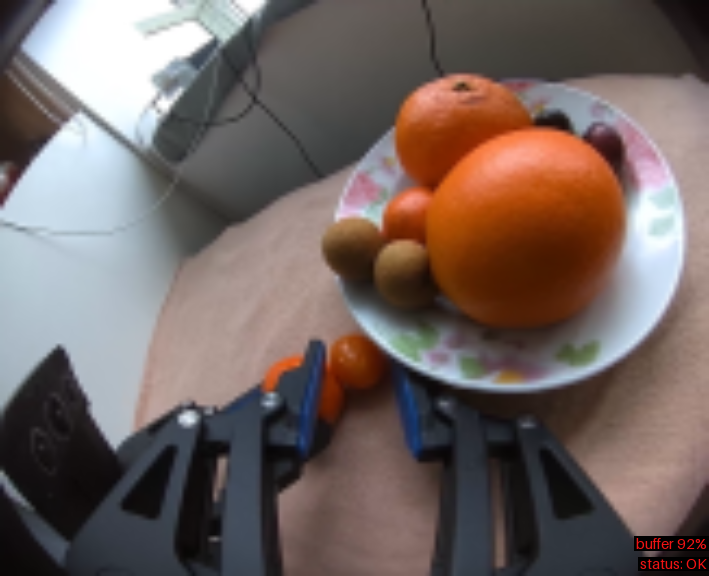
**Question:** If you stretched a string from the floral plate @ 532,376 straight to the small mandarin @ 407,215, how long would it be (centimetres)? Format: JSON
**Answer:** {"answer_cm": 7.7}

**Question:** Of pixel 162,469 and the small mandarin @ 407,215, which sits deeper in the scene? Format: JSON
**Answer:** {"answer": "small mandarin @ 407,215"}

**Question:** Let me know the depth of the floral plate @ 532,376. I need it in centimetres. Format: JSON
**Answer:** {"answer_cm": 6.4}

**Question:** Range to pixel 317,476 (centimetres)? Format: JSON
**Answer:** {"answer_cm": 11.5}

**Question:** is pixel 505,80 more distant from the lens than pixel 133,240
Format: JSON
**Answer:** {"answer": false}

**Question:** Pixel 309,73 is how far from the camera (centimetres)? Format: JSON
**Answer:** {"answer_cm": 26.0}

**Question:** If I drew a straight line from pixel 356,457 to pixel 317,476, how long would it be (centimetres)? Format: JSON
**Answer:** {"answer_cm": 2.8}

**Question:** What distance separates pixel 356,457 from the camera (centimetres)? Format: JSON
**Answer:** {"answer_cm": 11.1}

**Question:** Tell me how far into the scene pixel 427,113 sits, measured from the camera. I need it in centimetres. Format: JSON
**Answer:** {"answer_cm": 10.1}

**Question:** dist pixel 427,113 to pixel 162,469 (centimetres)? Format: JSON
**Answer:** {"answer_cm": 15.8}

